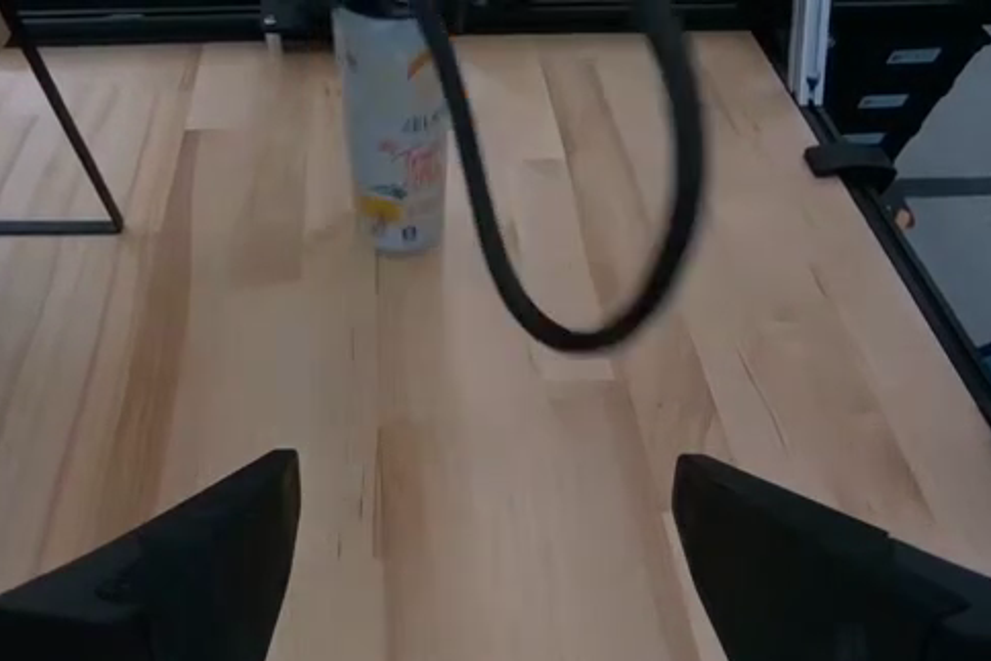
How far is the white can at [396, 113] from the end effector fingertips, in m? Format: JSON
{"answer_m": 0.264}
